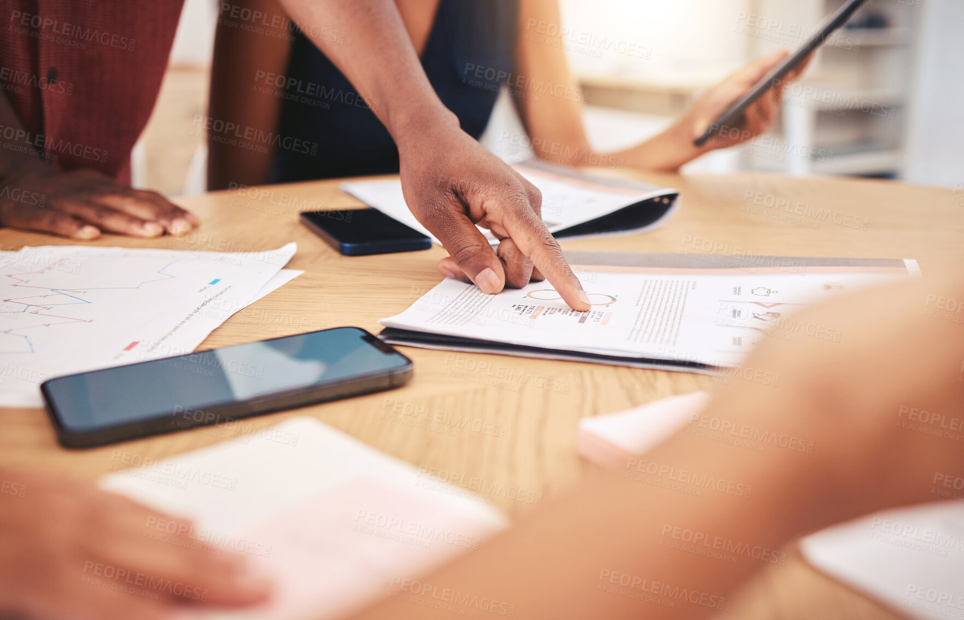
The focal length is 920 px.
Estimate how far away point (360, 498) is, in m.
0.33
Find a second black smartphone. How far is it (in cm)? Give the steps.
Position in the image: (220, 385)
Endpoints: (49, 414), (408, 358)
Apparent size = √((408 - 49)² + (414 - 358)²) = 363 px
Actual size ≈ 15.2 cm
Depth = focal length × actual size / apparent size = 920 × 15.2 / 363 = 38.5 cm
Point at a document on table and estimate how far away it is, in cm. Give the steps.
Position in the image: (642, 310)
Endpoints: (384, 330), (916, 272)
Apparent size = √((916 - 384)² + (330 - 272)²) = 535 px
Actual size ≈ 27.7 cm
Depth = focal length × actual size / apparent size = 920 × 27.7 / 535 = 47.6 cm
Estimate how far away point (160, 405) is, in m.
0.37
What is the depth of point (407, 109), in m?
0.62
